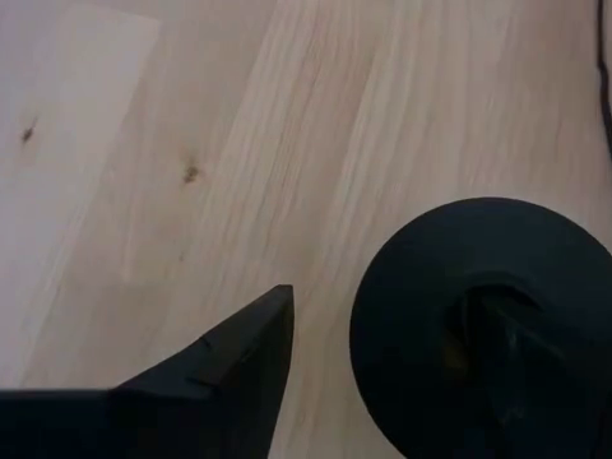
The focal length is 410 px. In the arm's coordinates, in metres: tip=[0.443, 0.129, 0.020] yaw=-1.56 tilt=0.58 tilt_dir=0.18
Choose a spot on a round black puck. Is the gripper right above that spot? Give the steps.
Round black puck: at (482, 242)
Going straight down, the gripper lands at: (382, 304)
Offset right in the picture ≈ 0.025 m
Offset up in the picture ≈ 0.015 m
Picture right, in the arm's axes = (cos(yaw), sin(yaw)) = (cos(-1.56), sin(-1.56)) = (0.011, -1.000)
Picture up, in the arm's axes = (-sin(yaw), cos(yaw)) = (1.000, 0.011)
Move = offset right × picture right + offset up × picture up = 0.025 × (0.011, -1.000) + 0.015 × (1.000, 0.011) = (0.015, -0.025) m
Goal = tip + move = (0.443, 0.129) + (0.015, -0.025) = (0.458, 0.104) m
Distance to move = √(0.015² + (-0.025)²) = 0.029 m
Lined up (within 0.02 m)? 0.029 ≥ 0.02, so no
